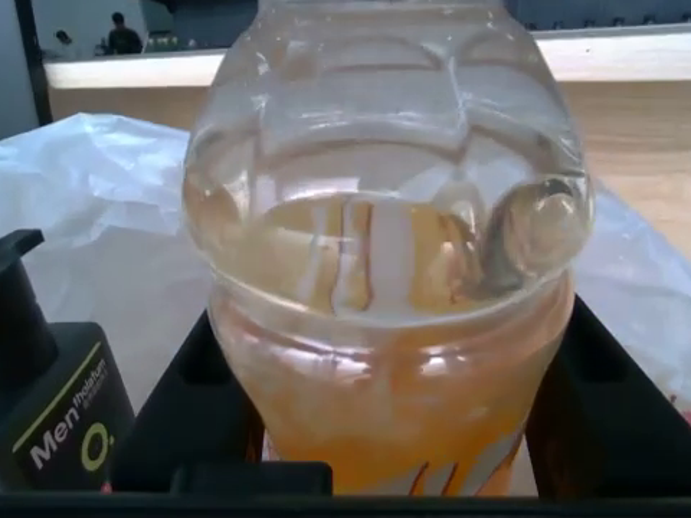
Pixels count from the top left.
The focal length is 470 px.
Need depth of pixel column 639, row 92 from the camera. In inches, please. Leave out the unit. 12
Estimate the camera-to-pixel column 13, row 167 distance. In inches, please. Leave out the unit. 8
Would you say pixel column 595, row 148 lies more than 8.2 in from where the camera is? Yes
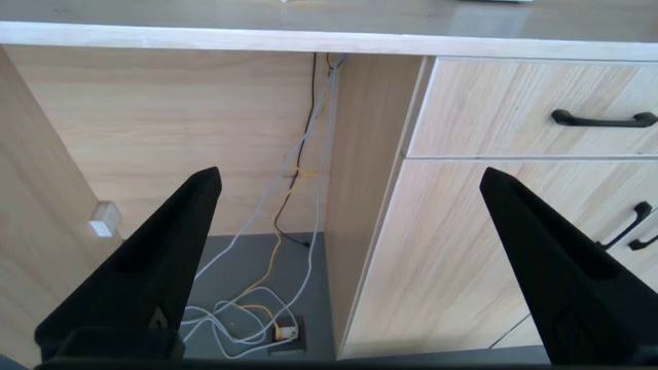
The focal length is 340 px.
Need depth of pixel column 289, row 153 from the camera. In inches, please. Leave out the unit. 40
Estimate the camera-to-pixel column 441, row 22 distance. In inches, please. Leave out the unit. 13
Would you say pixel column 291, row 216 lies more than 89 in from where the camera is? No
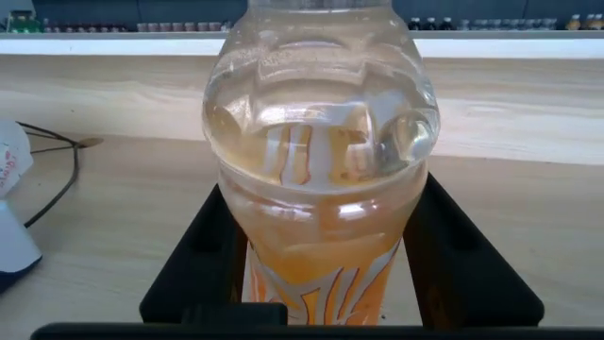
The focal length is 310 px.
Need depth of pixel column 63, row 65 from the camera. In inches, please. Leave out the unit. 22
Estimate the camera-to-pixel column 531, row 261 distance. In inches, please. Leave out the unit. 11
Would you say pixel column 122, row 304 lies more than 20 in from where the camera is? No
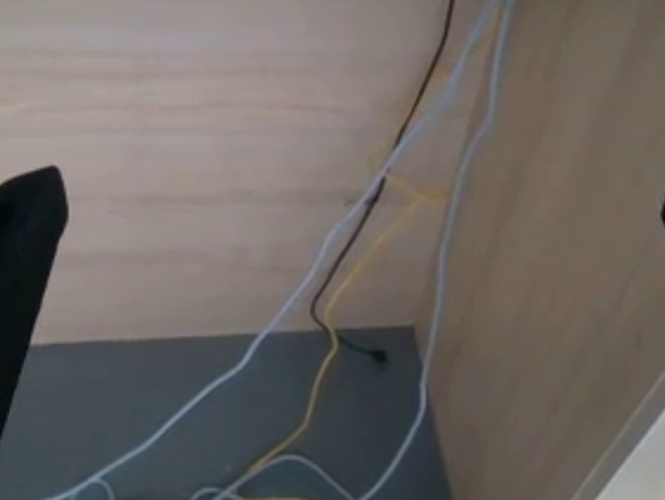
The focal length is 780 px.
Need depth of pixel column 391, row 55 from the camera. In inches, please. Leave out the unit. 36
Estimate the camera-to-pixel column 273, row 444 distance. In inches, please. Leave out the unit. 46
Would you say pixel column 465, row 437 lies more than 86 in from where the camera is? No
